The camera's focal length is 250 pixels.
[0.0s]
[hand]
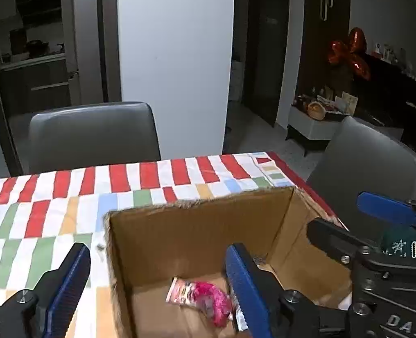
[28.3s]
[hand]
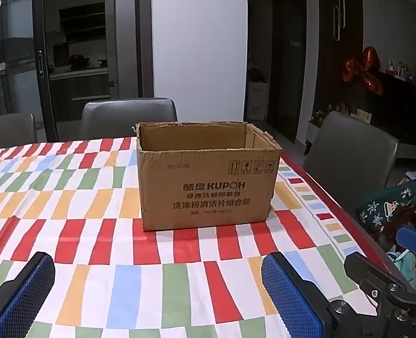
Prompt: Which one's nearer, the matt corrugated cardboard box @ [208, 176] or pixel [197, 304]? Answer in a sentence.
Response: Depth-wise, of the matt corrugated cardboard box @ [208, 176] and pixel [197, 304], the nearer is pixel [197, 304].

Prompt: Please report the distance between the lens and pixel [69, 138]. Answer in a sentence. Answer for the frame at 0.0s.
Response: Measured from the camera, pixel [69, 138] is 613 millimeters away.

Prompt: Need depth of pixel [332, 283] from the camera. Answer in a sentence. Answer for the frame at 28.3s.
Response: The range from the camera to pixel [332, 283] is 341 millimeters.

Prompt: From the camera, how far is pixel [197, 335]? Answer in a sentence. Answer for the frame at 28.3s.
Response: From the lens, pixel [197, 335] is about 258 millimeters away.

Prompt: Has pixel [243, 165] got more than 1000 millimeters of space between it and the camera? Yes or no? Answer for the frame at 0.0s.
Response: No.

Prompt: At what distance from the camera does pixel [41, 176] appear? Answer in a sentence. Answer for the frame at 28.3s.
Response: Relative to the camera, pixel [41, 176] sits at a depth of 550 millimeters.

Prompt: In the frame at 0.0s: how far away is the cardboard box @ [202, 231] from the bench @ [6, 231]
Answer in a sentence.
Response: Going straight from the bench @ [6, 231] to the cardboard box @ [202, 231] covers 374 millimeters.

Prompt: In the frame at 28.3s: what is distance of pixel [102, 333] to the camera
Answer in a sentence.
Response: Relative to the camera, pixel [102, 333] sits at a depth of 239 millimeters.

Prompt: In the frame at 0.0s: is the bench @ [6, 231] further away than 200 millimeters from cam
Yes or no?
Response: Yes.

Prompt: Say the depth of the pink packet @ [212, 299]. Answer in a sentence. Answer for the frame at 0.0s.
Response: As far as I can tell, the pink packet @ [212, 299] is 268 millimeters from the camera.

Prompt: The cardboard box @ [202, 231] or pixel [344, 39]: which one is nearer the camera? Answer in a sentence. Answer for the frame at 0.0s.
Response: Weighing the cardboard box @ [202, 231] against pixel [344, 39] for camera distance, the nearer is the cardboard box @ [202, 231].

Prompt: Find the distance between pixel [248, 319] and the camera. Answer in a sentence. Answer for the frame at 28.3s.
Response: The scene depth at pixel [248, 319] is 285 millimeters.

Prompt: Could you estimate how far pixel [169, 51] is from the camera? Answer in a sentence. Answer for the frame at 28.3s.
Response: The z-distance from the camera to pixel [169, 51] is 1402 millimeters.

